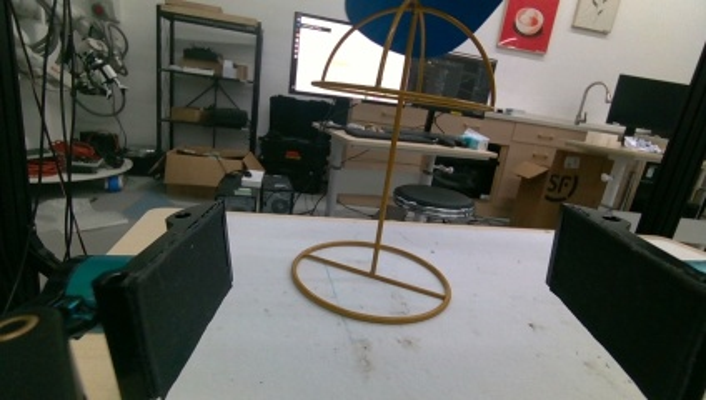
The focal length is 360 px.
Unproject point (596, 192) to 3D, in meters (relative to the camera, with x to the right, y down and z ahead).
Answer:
(1.685, -0.052, 2.483)

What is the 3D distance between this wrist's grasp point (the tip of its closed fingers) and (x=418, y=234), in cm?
41.4

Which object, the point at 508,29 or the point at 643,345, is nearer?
the point at 643,345

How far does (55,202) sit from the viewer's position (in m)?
2.08

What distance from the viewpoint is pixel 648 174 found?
8.805ft

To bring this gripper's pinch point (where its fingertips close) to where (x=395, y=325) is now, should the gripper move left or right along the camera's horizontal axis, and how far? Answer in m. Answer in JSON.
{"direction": "right", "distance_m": 0.025}

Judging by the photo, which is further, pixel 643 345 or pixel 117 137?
pixel 117 137

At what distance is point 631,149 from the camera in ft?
7.28

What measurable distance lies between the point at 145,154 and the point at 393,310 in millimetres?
3073

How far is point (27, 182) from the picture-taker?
38.22 inches

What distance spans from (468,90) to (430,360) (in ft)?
6.53

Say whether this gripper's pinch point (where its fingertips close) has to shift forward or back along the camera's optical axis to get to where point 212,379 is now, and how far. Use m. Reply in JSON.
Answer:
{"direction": "forward", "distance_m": 0.103}

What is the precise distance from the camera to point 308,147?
292.7 centimetres

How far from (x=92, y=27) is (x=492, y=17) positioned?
316.0 cm

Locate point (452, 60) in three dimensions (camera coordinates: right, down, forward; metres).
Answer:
(0.539, -0.759, 1.968)

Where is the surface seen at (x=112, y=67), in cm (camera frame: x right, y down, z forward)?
(-169.2, -93.0, 251.7)

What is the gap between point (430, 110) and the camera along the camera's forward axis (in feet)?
6.95

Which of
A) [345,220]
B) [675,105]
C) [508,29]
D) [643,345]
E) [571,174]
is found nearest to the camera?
[643,345]

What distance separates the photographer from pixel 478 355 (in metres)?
0.27

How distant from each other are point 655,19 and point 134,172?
15.322 ft

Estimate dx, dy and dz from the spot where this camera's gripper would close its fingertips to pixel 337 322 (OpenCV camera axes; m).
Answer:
(-0.023, 0.090, 0.175)

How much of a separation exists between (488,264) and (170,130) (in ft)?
10.37

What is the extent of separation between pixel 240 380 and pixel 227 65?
2.97 meters

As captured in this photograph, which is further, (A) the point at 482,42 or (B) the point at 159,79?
(A) the point at 482,42

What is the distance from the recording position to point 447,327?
30.3 centimetres

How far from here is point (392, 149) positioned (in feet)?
1.10

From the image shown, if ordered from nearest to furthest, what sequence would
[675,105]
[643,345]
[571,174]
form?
[643,345]
[571,174]
[675,105]
